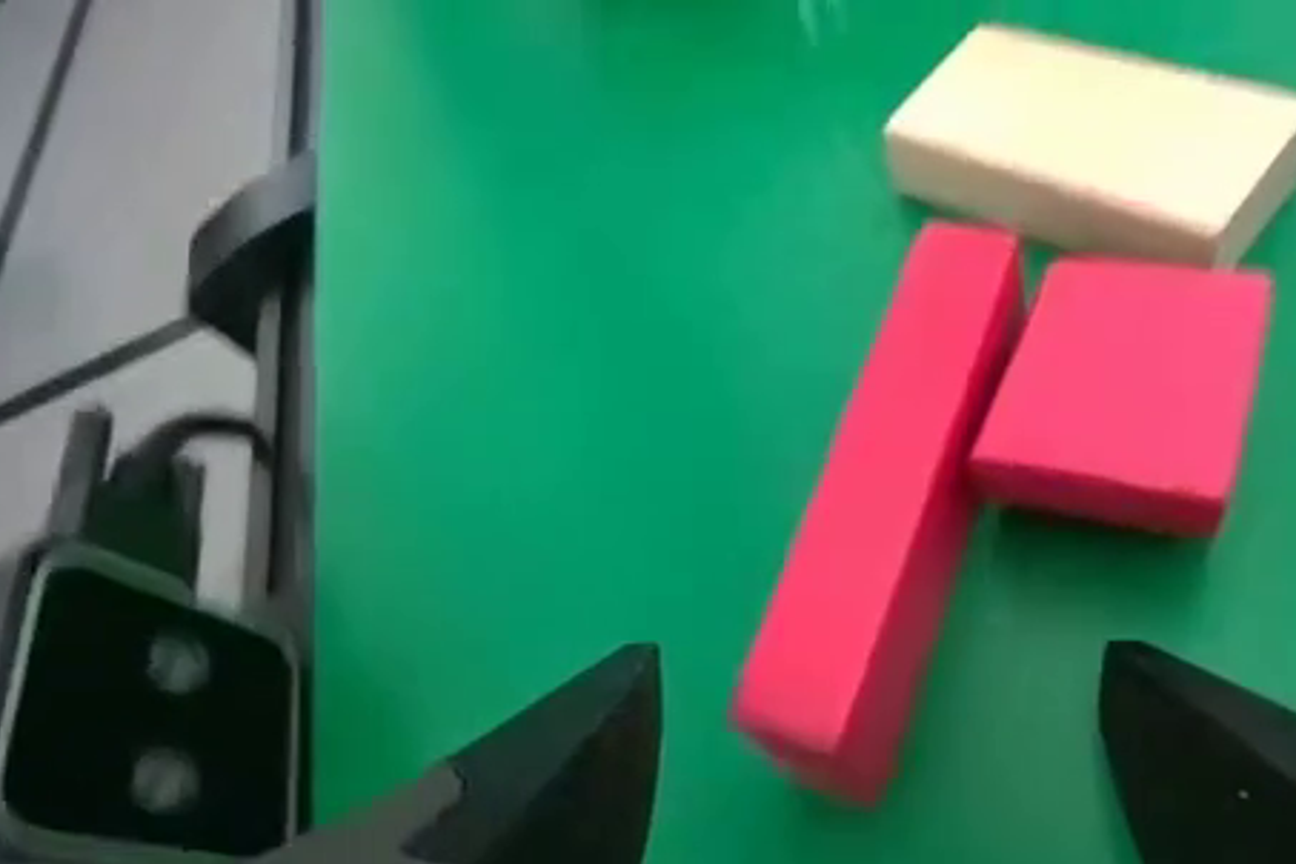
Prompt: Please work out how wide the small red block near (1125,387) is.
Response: 1.2 inches.

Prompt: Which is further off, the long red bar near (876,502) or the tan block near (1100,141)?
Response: The tan block.

